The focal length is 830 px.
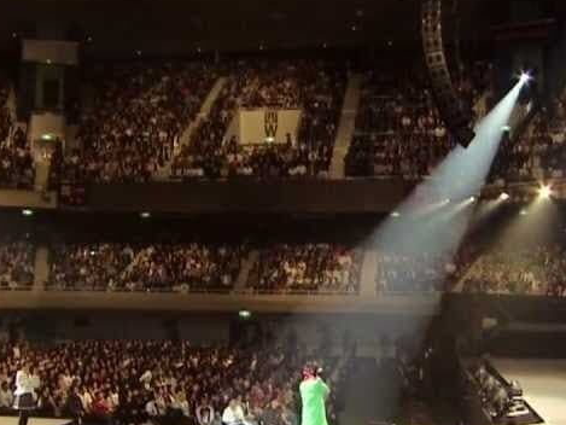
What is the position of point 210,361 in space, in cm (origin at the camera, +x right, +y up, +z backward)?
(-166, -340, -1872)

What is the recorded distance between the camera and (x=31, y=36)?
2713cm

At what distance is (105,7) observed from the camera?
25.2 meters

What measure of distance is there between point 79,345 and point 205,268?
4.38m

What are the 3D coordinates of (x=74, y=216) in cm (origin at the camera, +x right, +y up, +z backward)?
(-680, -16, -2694)

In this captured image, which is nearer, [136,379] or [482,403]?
[482,403]

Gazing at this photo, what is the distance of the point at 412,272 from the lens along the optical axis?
2290cm

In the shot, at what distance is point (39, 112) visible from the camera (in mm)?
27368

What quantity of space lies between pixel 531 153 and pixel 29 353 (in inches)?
561

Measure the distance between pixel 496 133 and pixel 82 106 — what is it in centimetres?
1397

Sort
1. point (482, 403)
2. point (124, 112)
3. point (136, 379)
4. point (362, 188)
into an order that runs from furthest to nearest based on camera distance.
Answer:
point (124, 112)
point (362, 188)
point (136, 379)
point (482, 403)

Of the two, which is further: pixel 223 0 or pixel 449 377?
pixel 223 0

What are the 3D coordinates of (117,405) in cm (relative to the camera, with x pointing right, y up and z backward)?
(-316, -367, -1556)

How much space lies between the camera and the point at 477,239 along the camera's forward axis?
24.3 meters

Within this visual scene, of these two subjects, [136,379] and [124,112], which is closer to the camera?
[136,379]

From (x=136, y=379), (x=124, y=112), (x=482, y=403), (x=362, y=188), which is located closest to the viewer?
(x=482, y=403)

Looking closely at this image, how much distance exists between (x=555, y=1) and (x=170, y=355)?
13820 mm

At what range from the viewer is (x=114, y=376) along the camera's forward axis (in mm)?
17919

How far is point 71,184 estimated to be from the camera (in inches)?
975

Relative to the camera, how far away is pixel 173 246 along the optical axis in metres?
26.0

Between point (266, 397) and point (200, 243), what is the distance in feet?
39.2

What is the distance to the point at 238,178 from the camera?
953 inches

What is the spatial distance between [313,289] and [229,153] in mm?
5262
